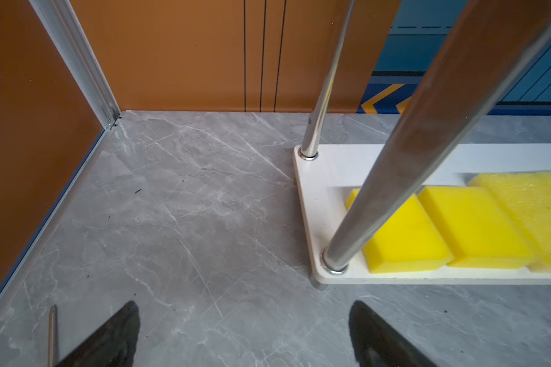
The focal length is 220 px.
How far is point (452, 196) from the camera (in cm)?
25.3
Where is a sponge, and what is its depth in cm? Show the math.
Location: (406, 247)
Edge pixels: (368, 268), (434, 226)
Span in pixels = sqrt((434 - 368)^2 + (268 - 226)^2) = 78 px
Real span: about 7.9 cm
Distance from the camera = focal length * real span / span in pixels = 220 * 7.9 / 78 = 22.3 cm
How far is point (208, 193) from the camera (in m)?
0.38
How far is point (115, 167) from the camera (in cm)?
41.8
